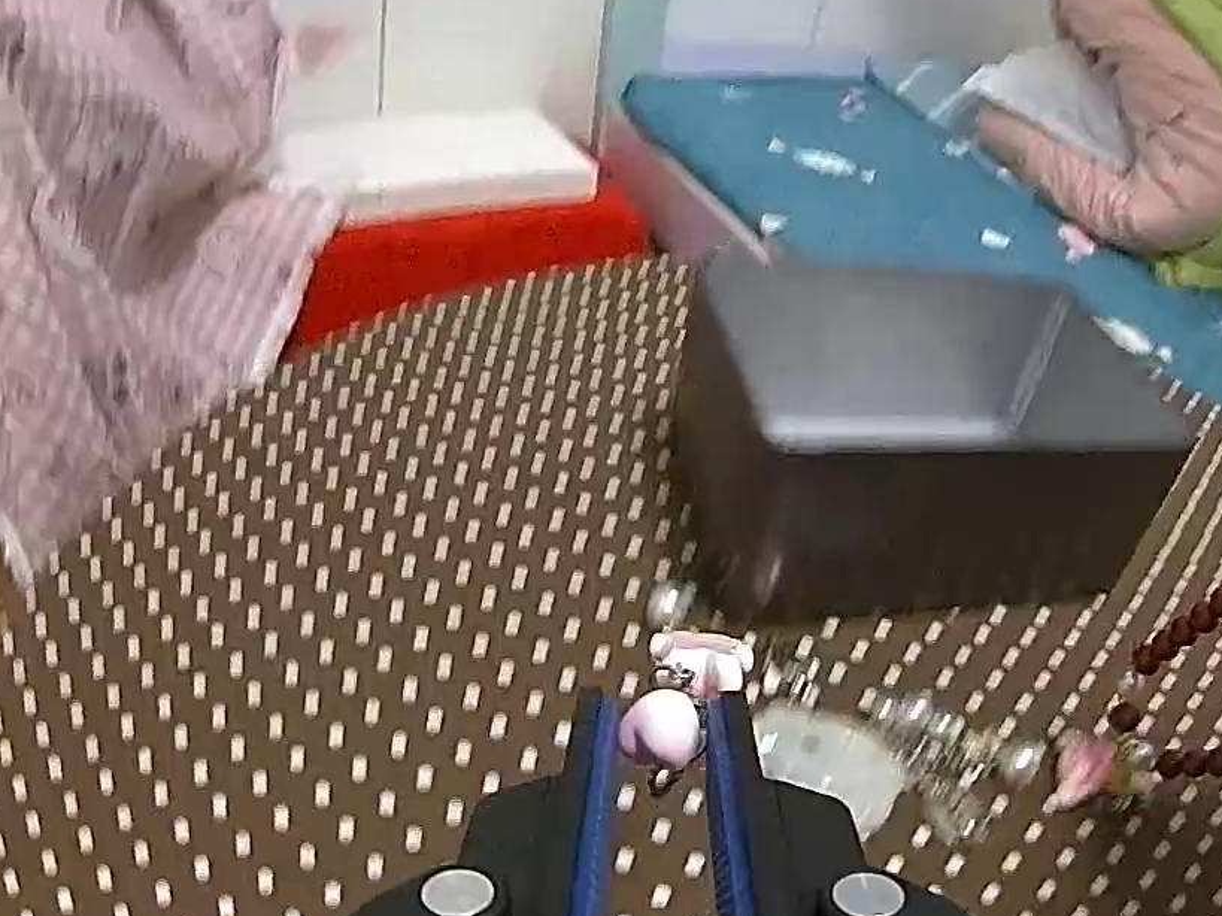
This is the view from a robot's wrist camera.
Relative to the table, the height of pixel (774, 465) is 6.0 centimeters.
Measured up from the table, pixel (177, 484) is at 0.0 centimeters.
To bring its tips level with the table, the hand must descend 8.5 centimeters.
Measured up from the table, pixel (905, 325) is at 4.7 centimeters.
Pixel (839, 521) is 4.1 centimeters above the table.
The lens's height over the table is 19.6 centimeters.
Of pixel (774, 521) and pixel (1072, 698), pixel (774, 521) is higher.
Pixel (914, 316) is 5.1 centimeters above the table.
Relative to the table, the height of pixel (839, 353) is 3.4 centimeters.
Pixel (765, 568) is 2.4 centimeters above the table.
